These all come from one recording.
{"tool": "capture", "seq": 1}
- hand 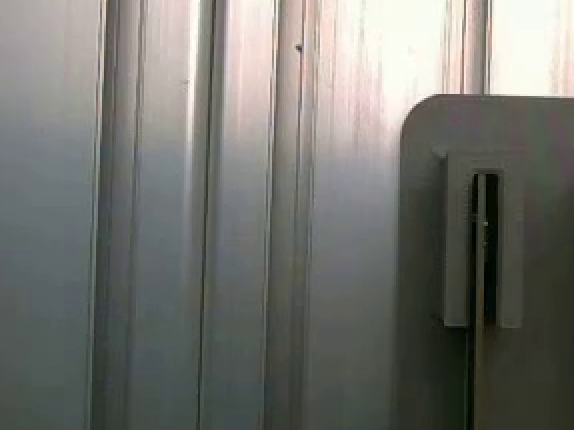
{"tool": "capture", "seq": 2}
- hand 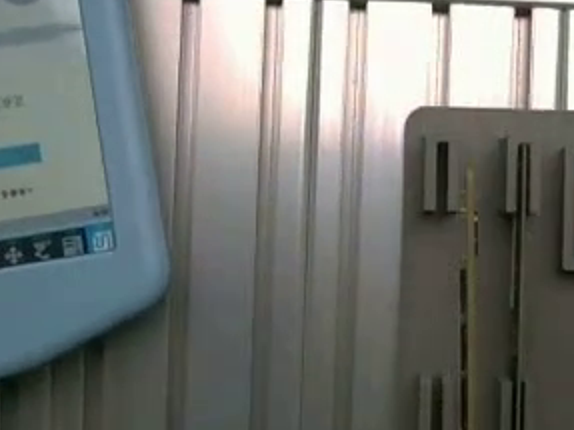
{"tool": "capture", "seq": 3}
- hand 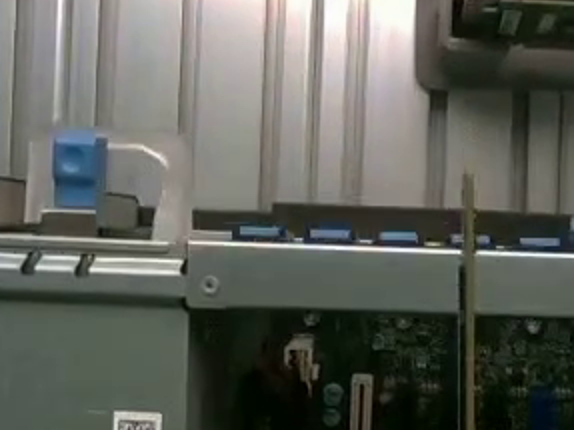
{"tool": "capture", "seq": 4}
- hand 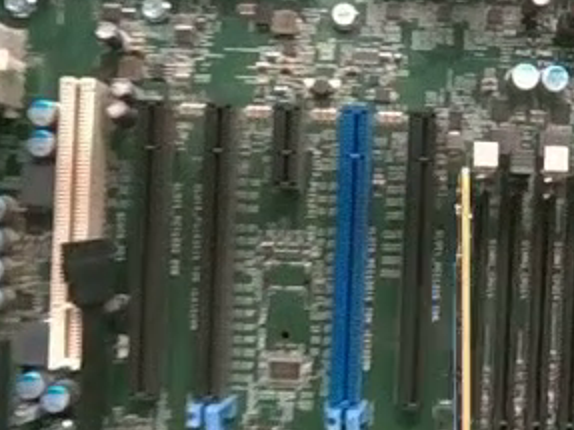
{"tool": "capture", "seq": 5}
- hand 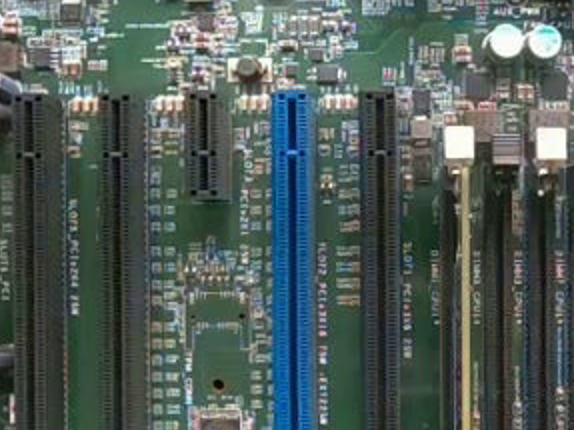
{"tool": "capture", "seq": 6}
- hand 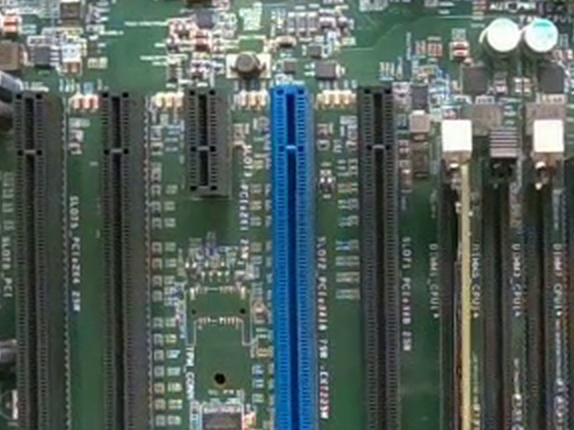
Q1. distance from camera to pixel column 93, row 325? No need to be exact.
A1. 20 centimeters.

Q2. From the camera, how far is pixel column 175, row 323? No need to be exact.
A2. 20 centimeters.

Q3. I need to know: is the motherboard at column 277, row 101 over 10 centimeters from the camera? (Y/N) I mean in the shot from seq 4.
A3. Y.

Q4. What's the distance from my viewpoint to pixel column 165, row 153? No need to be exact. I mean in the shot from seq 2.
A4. 39 centimeters.

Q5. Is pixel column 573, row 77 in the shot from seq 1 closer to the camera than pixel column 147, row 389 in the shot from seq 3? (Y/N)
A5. Y.

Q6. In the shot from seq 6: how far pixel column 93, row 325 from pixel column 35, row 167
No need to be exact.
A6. 4 centimeters.

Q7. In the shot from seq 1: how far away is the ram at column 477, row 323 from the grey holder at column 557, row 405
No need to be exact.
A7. 4 centimeters.

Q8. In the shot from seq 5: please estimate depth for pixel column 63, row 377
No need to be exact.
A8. 20 centimeters.

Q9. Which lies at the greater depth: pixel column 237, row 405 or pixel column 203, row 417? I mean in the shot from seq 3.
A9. Pixel column 237, row 405.

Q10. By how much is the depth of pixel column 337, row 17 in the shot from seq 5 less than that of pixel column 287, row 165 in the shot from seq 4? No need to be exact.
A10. 4 centimeters.

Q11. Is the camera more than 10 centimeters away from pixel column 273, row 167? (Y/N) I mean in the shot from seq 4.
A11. Y.

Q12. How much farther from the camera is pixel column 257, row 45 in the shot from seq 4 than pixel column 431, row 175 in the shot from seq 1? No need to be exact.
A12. 7 centimeters.

